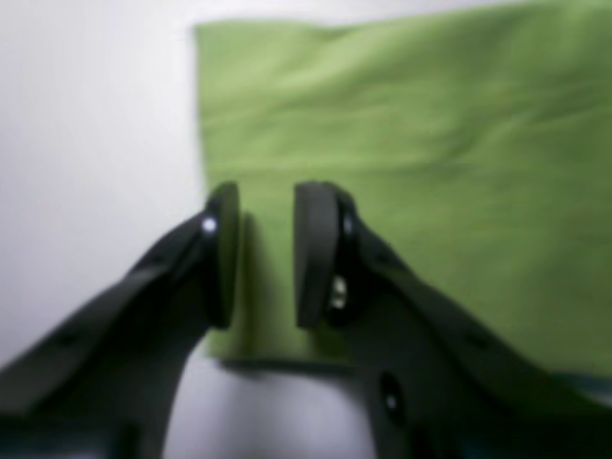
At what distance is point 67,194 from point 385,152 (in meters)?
0.142

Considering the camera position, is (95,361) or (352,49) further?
(352,49)

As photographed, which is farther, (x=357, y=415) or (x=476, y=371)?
(x=357, y=415)

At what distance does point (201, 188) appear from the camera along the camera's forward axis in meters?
0.145

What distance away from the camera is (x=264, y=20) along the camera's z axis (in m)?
0.145

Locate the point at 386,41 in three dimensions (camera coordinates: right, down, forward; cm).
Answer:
(3.1, -7.4, 14.0)

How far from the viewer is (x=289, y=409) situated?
140 millimetres

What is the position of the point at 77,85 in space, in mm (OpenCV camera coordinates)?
(-105, -66, 150)

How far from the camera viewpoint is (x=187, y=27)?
0.484 feet

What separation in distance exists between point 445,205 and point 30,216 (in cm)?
18.3

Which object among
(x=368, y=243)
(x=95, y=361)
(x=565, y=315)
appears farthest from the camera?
(x=565, y=315)

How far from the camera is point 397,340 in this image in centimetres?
7.4

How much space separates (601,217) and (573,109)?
0.041m

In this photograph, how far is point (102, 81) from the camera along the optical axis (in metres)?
0.150

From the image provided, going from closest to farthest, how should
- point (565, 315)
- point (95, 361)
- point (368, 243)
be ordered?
point (95, 361) → point (368, 243) → point (565, 315)

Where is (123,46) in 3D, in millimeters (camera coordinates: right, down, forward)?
(-82, -83, 149)

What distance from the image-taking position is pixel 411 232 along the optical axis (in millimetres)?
139

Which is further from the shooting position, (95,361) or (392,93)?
(392,93)

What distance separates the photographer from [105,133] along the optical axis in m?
0.149

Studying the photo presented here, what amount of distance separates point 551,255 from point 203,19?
16.8cm

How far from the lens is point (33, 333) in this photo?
14.9cm

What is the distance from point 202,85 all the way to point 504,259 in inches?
5.47

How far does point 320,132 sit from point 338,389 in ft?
0.340
